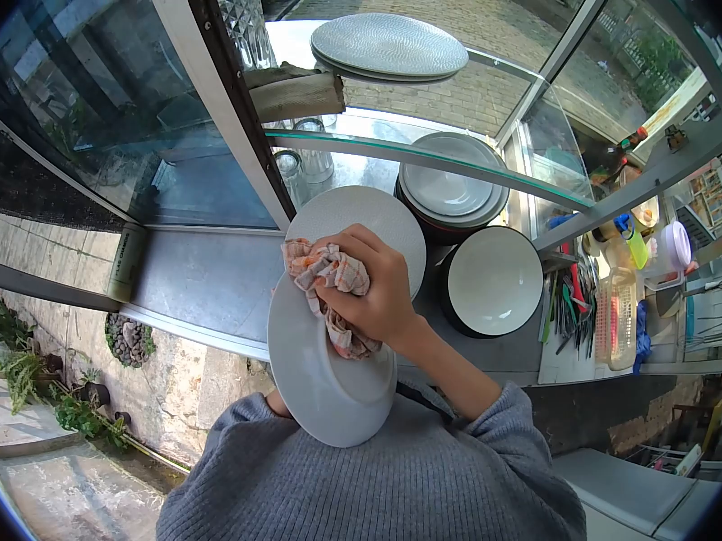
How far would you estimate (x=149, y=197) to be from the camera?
51.3cm

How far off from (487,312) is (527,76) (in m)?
0.48

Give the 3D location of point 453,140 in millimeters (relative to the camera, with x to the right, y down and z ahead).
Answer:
(152, -213, 403)

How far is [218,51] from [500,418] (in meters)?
0.44

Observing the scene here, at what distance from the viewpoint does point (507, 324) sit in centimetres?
41.5

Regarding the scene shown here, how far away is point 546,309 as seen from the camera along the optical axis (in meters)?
0.51

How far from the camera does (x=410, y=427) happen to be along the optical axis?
29.6 cm

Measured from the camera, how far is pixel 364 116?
23.35 inches

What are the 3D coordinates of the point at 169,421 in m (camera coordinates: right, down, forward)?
(-1.364, 1.102, 1.426)

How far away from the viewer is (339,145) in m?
0.28

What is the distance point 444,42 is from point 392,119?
33.5cm

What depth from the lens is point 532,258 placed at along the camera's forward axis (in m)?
0.42

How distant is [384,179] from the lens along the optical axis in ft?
1.83

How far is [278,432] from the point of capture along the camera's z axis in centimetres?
24.8

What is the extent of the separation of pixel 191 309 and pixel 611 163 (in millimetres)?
1047

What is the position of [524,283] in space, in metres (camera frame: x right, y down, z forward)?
(0.278, 0.024, 0.417)

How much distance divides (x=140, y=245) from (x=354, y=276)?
0.57 meters

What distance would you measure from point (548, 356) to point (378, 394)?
18.24 inches
